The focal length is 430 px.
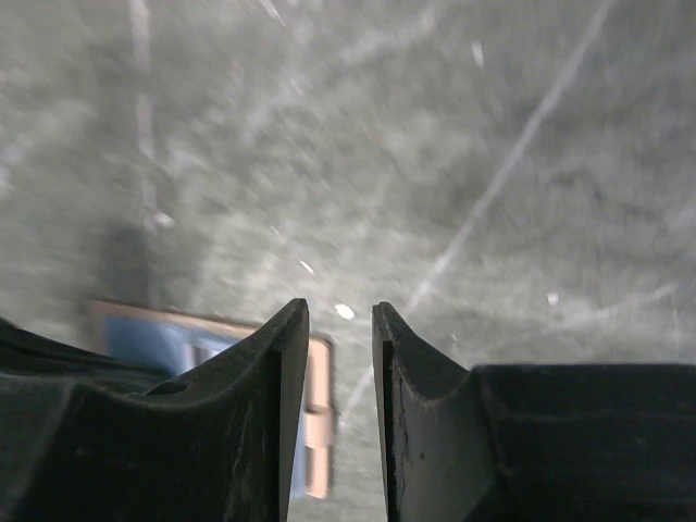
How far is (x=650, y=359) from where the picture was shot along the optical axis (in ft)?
0.604

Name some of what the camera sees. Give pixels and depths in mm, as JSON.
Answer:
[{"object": "holder", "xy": [318, 420], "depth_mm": 241}]

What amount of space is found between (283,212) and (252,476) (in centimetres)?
15.6

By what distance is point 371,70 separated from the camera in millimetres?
183

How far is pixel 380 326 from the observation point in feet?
0.378

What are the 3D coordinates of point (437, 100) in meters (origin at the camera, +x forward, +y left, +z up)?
(0.179, -0.034, 0.066)

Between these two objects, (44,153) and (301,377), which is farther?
(44,153)

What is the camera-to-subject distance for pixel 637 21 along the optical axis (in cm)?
15.3

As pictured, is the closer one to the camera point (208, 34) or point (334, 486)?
point (208, 34)

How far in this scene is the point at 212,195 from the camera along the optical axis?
0.222 meters

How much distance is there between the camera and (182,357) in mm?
257

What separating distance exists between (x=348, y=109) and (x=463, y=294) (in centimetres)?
9.9

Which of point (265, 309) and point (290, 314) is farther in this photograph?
point (265, 309)

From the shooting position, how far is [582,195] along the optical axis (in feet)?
0.570

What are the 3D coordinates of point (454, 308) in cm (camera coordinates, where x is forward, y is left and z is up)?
(20.3, -4.6, -2.4)

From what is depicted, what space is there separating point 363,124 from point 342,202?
3.7 cm

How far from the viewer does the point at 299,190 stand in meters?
0.208

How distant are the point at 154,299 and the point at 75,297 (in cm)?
6.3
